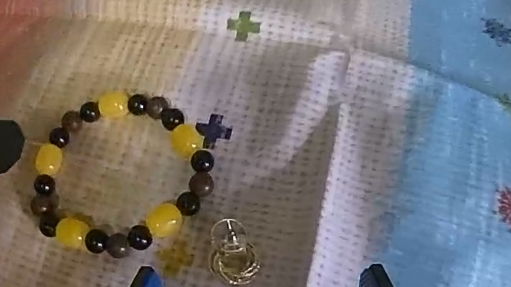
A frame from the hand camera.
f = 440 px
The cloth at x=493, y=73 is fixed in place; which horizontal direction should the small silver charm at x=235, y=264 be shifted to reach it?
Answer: Right
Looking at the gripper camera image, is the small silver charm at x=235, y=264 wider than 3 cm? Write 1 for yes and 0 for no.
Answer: 0
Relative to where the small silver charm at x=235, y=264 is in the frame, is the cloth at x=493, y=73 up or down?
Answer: Up
